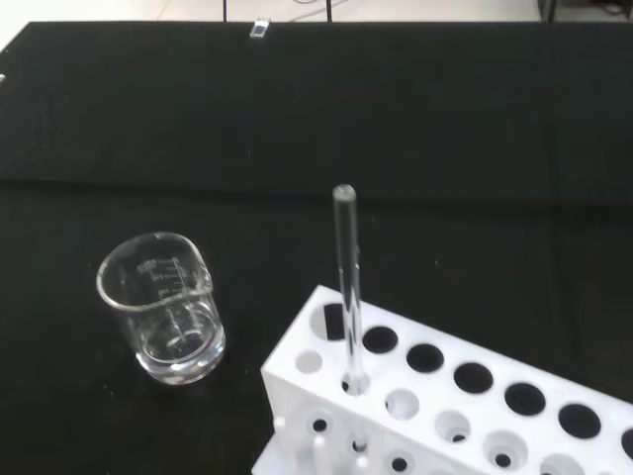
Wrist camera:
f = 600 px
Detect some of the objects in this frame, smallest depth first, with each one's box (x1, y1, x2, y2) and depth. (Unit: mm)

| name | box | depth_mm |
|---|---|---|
| glass stirring rod | [333, 184, 366, 452] | 213 |
| white test tube rack | [252, 286, 633, 475] | 329 |
| clear glass beaker | [97, 233, 226, 385] | 453 |

